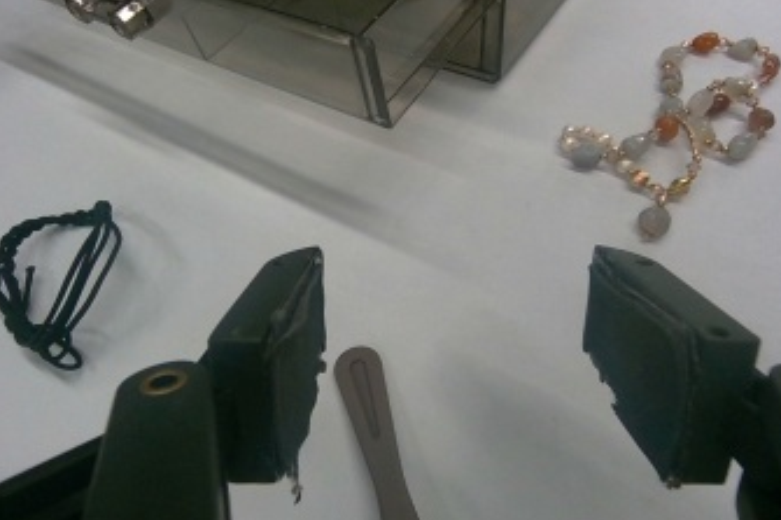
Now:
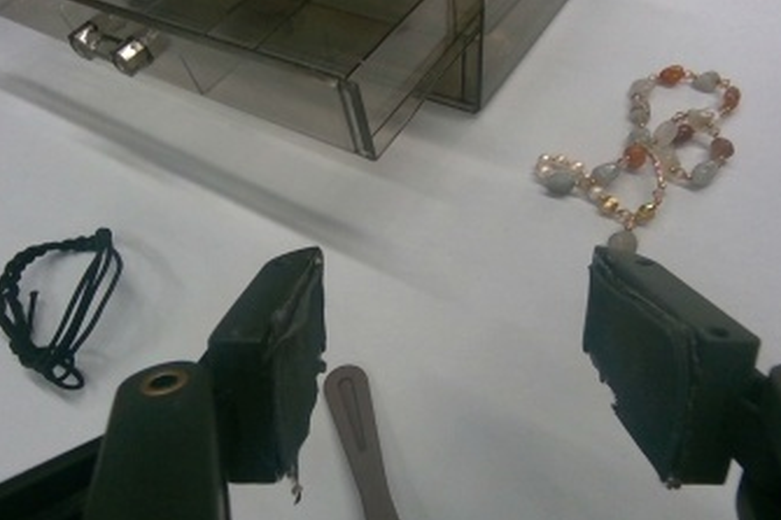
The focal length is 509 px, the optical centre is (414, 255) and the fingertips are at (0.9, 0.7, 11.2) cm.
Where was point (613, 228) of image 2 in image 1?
[644, 204]
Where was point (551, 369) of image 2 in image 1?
[576, 351]
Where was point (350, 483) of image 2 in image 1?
[363, 471]
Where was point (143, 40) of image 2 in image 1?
[142, 1]
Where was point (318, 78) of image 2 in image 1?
[329, 35]
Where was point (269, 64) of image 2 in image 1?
[277, 25]
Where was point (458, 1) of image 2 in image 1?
out of view
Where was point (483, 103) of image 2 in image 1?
[503, 73]
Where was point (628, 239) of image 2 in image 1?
[661, 215]
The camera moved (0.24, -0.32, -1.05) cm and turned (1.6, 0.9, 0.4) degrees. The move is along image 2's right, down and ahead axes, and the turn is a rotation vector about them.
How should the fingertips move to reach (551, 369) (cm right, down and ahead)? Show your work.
Same point in image 1: (576, 351)
Lens distortion: small
Corrected for the turn = (576, 351) rotated by (-1.6, -0.9, -0.4) degrees = (569, 364)
Shift in x = 569 − 551 = 18 px
Pixels from centre = 569 − 414 = 155 px
Depth = (focal length × move right − pixels from centre × move ahead) / shift = (509 × 0.24 − 155 × (-1.05)) / 18 = (122.16 − (-162.75)) / 18 = 284.91 / 18 = 15.8 cm
Right of the camera = (x − centre x) × depth / focal length = (551 − 414) × 15.8 / 509 = 4.3 cm
Down from the camera = (y − centre y) × depth / focal length = (369 − 255) × 15.8 / 509 = 3.5 cm
From the fingertips = (right, down, depth) − fingertips = (4.3, 3.5, 15.8) − (0.9, 0.7, 11.2) = (3.4, 2.8, 4.6) cm
Between the fingers? no
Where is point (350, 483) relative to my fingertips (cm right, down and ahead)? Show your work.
Same point in image 1: (363, 471)
Lens distortion: small
Corrected for the turn = (363, 471) rotated by (-1.6, -0.9, -0.4) degrees = (356, 489)
Shift in x = 356 − 350 = 6 px, too small to triangulate
Depth ≈ 13.6 cm
Right of the camera = (x − centre x) × depth / focal length = (350 − 414) × 13.6 / 509 = -1.7 cm
Down from the camera = (y − centre y) × depth / focal length = (483 − 255) × 13.6 / 509 = 6.1 cm
From the fingertips = (right, down, depth) − fingertips = (-1.7, 6.1, 13.6) − (0.9, 0.7, 11.2) = (-2.6, 5.4, 2.4) cm
Between the fingers? no
